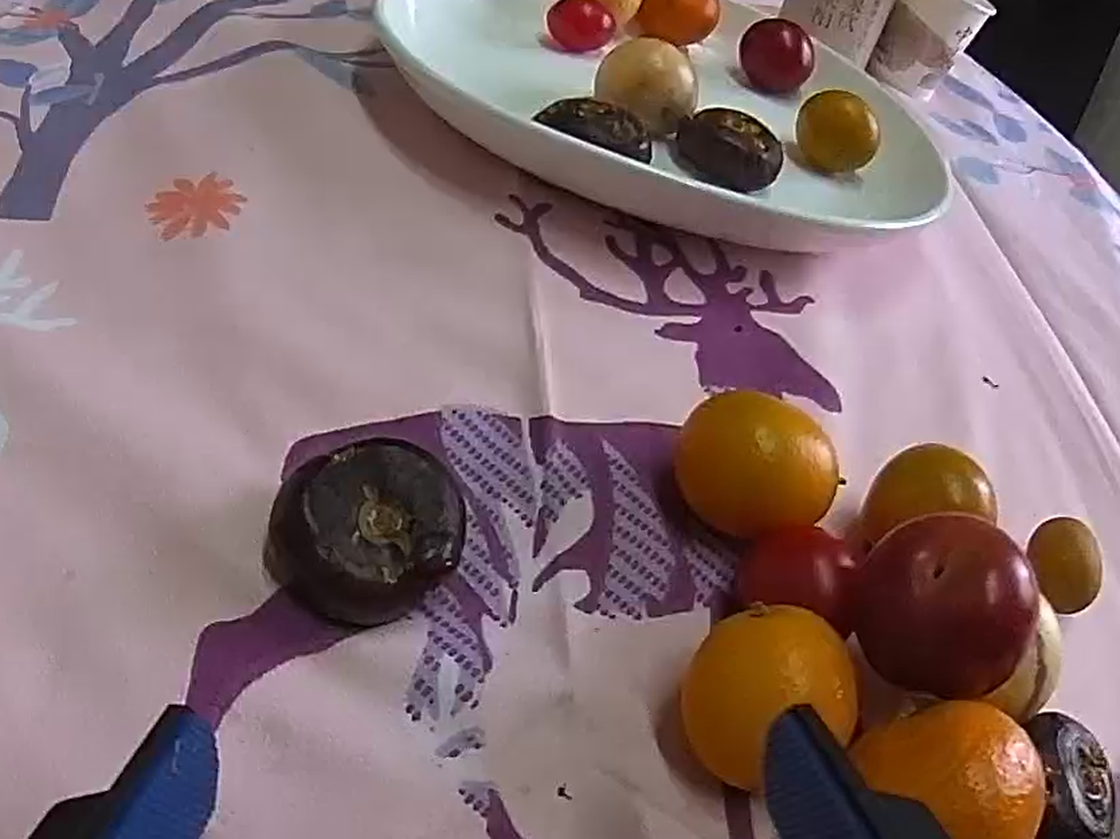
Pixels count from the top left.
- To approach the dark brown fruit at column 368, row 524 from the side away from the red fruit at column 943, row 622, do I come in from the left or right, in the camera view?
A) right B) left
- B
- Which direction would be a mistaken instruction for sliding from the red fruit at column 943, row 622 over to the dark brown fruit at column 368, row 524 in this image, left or right?
A) left B) right
- B
